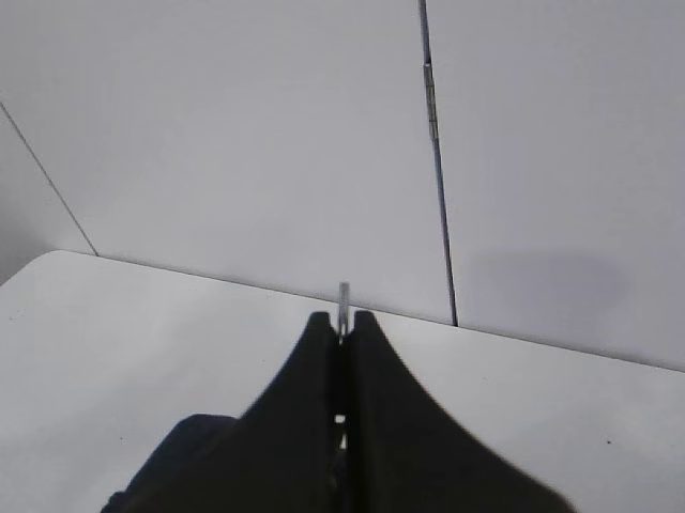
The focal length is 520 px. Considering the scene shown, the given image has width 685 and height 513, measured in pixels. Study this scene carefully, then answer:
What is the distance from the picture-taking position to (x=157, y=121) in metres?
0.411

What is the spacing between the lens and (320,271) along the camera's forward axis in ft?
1.466

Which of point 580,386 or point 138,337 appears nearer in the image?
point 580,386

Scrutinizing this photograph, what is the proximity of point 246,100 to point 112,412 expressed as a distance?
0.266 meters

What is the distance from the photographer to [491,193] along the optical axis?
32.4 centimetres

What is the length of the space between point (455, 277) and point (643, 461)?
156 millimetres

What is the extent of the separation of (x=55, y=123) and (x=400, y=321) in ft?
1.148

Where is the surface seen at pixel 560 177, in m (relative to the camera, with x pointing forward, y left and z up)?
(0.298, -0.121, 0.034)

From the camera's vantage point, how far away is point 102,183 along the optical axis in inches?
19.70

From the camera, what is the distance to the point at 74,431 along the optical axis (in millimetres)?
413

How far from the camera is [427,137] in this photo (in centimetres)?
31.8

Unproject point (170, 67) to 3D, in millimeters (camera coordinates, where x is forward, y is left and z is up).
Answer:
(368, 121, 118)

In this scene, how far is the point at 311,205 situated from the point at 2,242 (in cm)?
50.8

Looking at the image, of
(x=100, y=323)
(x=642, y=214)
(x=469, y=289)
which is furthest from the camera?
(x=100, y=323)

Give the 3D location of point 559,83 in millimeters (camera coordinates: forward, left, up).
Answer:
(265, -107, 77)

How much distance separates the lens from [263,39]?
321 mm

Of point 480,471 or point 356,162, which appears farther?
point 356,162

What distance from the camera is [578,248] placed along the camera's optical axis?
1.060 ft

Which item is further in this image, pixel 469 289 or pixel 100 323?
pixel 100 323

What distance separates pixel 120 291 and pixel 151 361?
0.390ft

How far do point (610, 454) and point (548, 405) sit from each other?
0.044m

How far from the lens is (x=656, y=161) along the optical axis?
0.270 m

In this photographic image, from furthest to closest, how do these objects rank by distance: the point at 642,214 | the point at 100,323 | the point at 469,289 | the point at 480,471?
the point at 100,323, the point at 469,289, the point at 642,214, the point at 480,471
